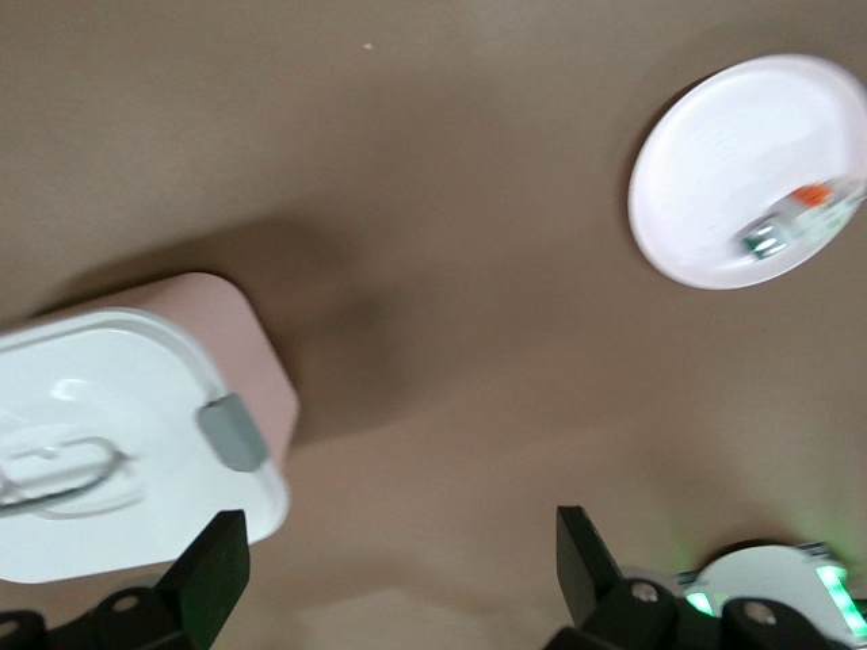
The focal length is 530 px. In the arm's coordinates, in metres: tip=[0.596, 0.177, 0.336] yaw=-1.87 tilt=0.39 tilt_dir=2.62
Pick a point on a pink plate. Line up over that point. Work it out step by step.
Pink plate: pixel (717, 149)
Going straight down, the gripper lands at: (453, 211)
Error right in the picture ≈ 0.214 m
Error up in the picture ≈ 0.055 m
Picture right, in the arm's axes = (cos(yaw), sin(yaw)) = (cos(-1.87), sin(-1.87)) = (-0.295, -0.956)
Picture up, in the arm's axes = (-sin(yaw), cos(yaw)) = (0.956, -0.295)
Move = error right * picture right + error up * picture up = 0.214 * (-0.295, -0.956) + 0.055 * (0.956, -0.295) = (-0.011, -0.221) m
Target = tip + move = (0.596, 0.177) + (-0.011, -0.221) = (0.585, -0.044) m
Length of the move = sqrt((-0.011)^2 + (-0.221)^2) = 0.221 m
Lined up already (within 0.02 m)? 0.221 >= 0.02, so no
